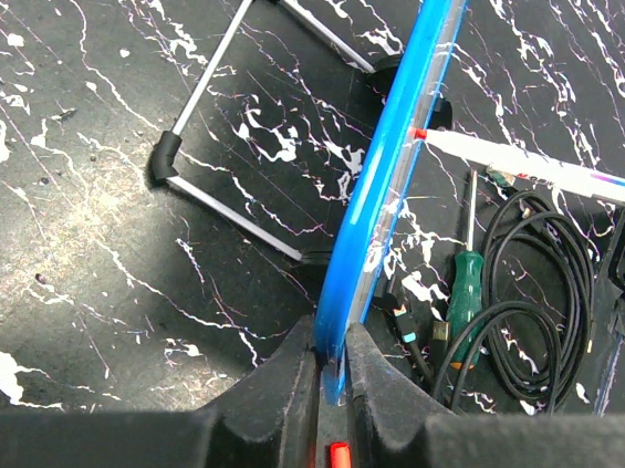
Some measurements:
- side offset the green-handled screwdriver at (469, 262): 0.100 meters to the right
